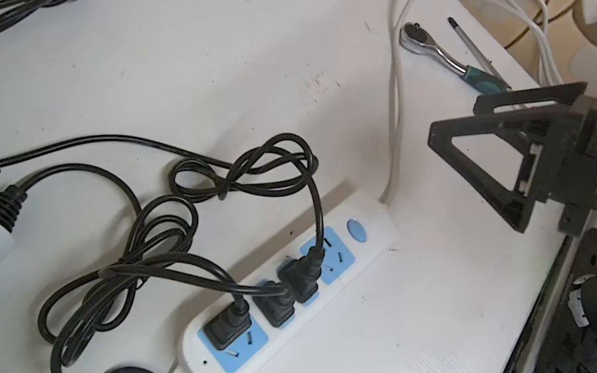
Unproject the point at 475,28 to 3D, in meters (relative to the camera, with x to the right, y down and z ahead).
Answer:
(0.232, -0.191, 0.571)

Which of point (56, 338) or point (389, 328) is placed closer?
point (56, 338)

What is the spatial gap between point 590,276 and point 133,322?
0.430 metres

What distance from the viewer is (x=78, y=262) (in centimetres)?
31.0

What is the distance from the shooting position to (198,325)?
0.933 ft

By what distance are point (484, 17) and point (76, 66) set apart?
51.6 cm

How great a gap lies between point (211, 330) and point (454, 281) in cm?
22.7

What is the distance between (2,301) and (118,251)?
0.220ft

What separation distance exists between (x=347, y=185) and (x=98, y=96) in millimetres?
207

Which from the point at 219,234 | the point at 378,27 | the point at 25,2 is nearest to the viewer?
the point at 219,234

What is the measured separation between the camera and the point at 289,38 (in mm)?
458

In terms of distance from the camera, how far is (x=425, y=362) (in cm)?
34.8

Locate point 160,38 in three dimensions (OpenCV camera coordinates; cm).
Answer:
(-11.3, -11.5, 41.0)

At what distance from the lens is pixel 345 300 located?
1.155 feet

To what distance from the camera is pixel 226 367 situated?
10.93 inches

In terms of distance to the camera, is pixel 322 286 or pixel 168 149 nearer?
pixel 322 286

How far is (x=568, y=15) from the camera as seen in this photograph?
1.898ft

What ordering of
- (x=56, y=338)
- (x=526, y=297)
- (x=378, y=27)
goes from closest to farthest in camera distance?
(x=56, y=338), (x=526, y=297), (x=378, y=27)

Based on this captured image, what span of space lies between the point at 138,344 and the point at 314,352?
0.119 m

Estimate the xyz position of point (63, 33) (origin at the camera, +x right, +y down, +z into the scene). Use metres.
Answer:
(-0.177, -0.108, 0.384)

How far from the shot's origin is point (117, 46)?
393 mm

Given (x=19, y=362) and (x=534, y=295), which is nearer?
(x=19, y=362)

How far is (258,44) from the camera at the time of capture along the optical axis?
0.442 m
